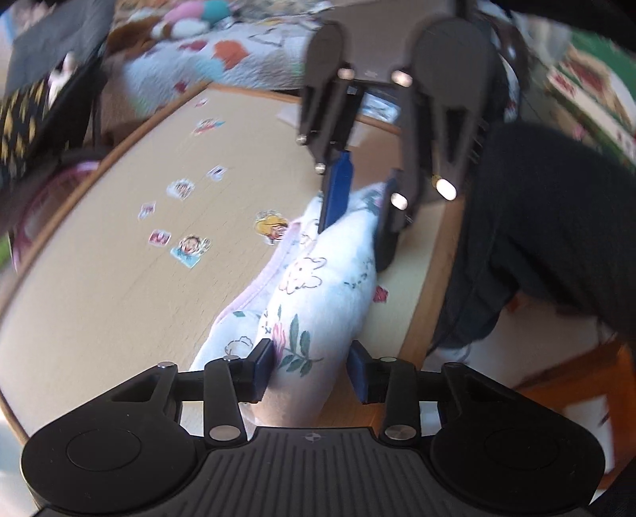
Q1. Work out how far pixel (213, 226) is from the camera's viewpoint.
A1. Maybe 0.275 meters.

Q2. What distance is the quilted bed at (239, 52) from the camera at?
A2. Maybe 0.652 meters.

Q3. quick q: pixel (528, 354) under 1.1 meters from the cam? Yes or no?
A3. Yes

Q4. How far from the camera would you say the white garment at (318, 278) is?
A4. 0.155 meters or so.

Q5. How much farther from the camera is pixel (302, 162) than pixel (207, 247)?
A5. by 0.057 meters

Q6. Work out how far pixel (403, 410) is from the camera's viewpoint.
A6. 0.069 meters.

